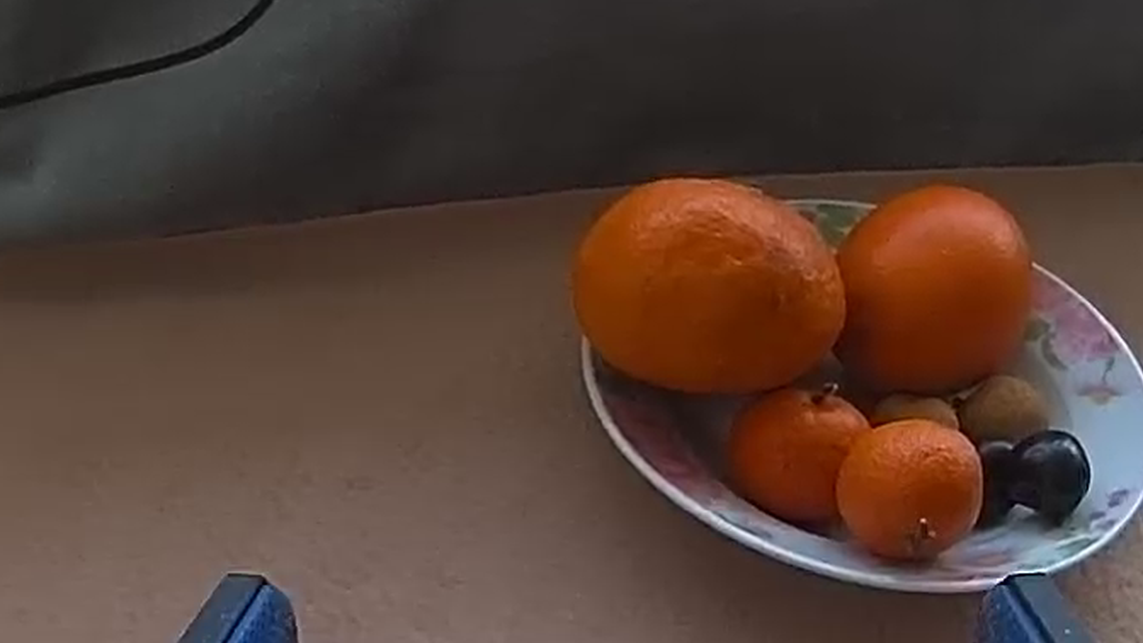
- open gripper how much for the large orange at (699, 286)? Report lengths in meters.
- Roughly 0.072 meters.
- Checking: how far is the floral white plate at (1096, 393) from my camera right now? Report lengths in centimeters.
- 31.5 centimeters from the camera.
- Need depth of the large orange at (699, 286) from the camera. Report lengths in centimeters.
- Depth: 26.2 centimeters.
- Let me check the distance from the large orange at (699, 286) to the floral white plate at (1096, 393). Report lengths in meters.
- roughly 0.147 meters
